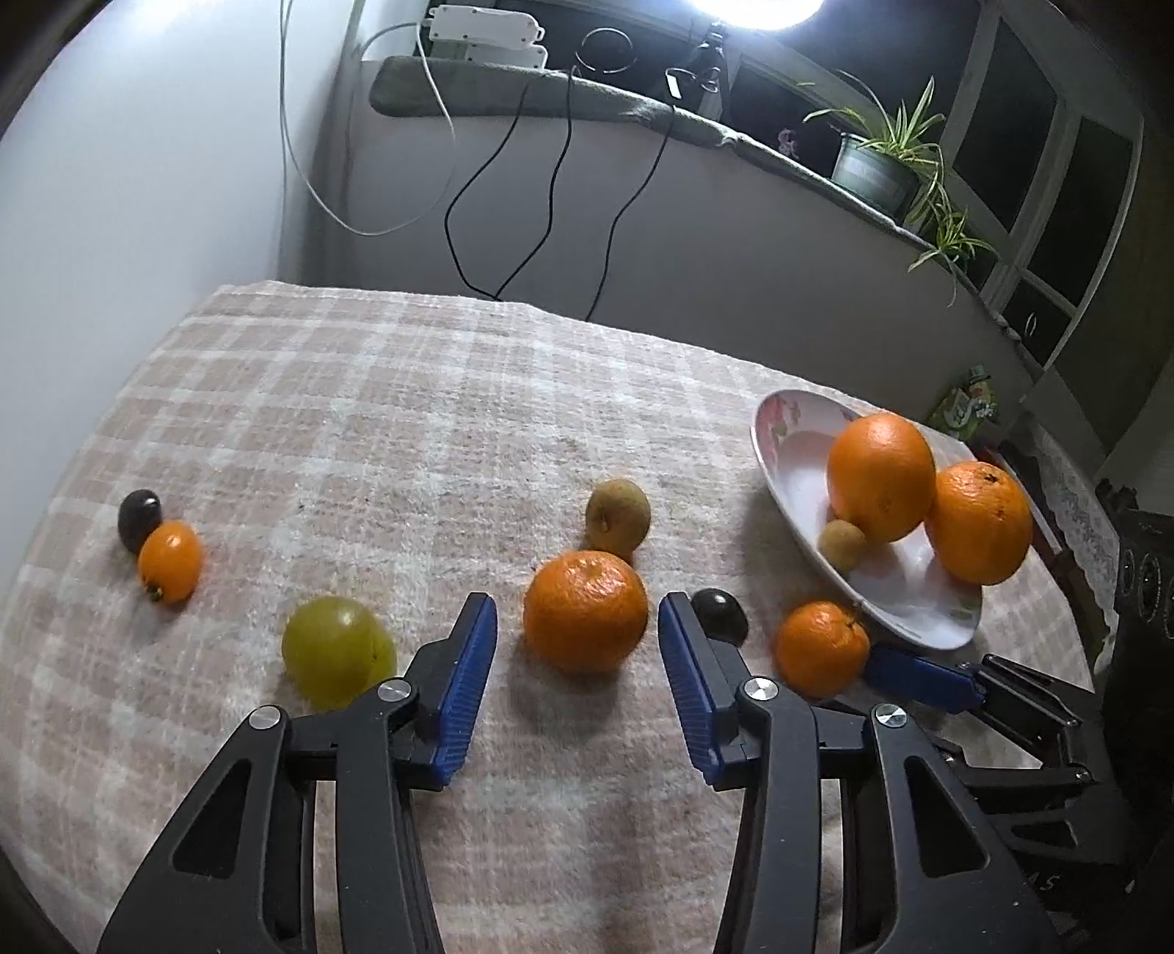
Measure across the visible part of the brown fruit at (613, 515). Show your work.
Real size ≈ 2.5 cm
Endpoints: (586, 507), (649, 527)
Apparent size = √((649 - 586)² + (527 - 507)²) = 66 px
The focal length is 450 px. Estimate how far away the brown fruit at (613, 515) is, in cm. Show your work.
Distance from the camera = focal length · real size / apparent size = 450 · 2.5 / 66 = 17.0 cm
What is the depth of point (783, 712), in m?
0.07
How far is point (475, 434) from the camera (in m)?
0.20
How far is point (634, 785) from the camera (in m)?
0.11
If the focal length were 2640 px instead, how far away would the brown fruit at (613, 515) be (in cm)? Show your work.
Distance from the camera = focal length · real size / apparent size = 2640 · 2.5 / 66 = 100.0 cm
